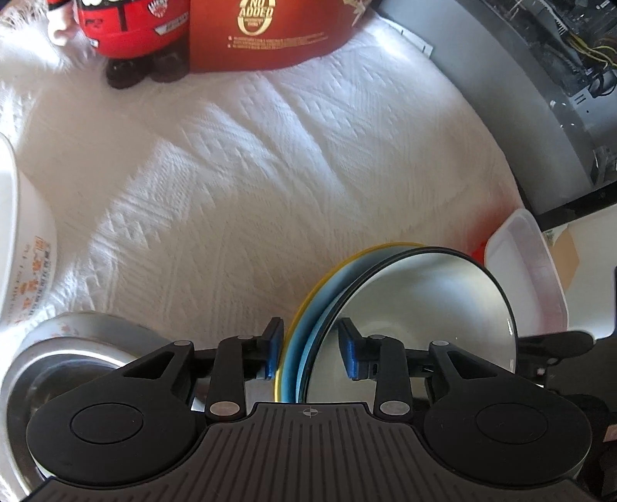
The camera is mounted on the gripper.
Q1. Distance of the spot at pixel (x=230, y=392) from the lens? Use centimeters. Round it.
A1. 7 cm

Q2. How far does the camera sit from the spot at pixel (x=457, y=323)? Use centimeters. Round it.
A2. 17 cm

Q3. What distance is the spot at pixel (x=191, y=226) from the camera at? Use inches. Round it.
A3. 7 in

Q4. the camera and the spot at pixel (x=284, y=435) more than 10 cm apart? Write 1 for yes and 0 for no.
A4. 0

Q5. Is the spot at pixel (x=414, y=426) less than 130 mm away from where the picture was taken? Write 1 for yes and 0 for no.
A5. 1

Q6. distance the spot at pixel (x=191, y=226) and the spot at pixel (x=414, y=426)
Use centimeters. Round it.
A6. 18 cm

